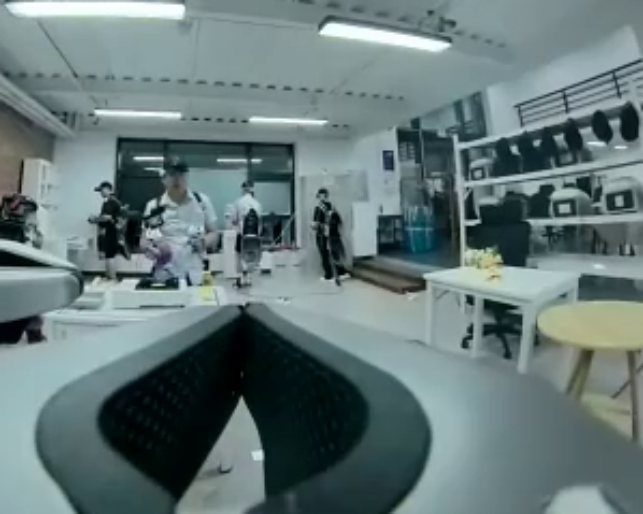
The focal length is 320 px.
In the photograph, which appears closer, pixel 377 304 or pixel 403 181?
pixel 377 304

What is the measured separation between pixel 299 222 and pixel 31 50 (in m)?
4.360

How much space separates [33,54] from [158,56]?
1.455 metres

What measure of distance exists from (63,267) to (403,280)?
4904 mm

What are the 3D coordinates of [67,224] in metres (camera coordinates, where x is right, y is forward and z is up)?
(-3.802, 4.060, 0.249)

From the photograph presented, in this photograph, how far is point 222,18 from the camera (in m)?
1.804

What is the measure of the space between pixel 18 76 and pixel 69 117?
3.580 feet

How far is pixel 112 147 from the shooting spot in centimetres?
406.2

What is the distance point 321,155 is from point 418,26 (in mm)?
2830

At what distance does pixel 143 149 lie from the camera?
4045mm

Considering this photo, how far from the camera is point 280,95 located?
12.857ft

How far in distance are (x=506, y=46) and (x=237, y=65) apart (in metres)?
3.024

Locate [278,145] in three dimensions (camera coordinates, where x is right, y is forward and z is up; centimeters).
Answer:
(-62.6, 474.8, 168.5)

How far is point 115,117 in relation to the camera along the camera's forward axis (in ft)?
12.187

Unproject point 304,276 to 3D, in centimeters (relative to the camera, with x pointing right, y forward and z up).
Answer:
(-28.4, 570.5, -33.0)

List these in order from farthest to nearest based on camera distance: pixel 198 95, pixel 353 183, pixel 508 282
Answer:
1. pixel 353 183
2. pixel 198 95
3. pixel 508 282

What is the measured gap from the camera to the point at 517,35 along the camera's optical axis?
8.764 ft

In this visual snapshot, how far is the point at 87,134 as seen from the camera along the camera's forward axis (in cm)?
384.3

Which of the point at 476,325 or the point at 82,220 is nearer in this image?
the point at 476,325

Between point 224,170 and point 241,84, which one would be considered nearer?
point 241,84

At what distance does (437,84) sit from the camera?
3.917 meters

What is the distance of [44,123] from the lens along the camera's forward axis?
3230 mm

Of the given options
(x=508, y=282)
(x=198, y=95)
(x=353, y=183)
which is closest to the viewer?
(x=508, y=282)
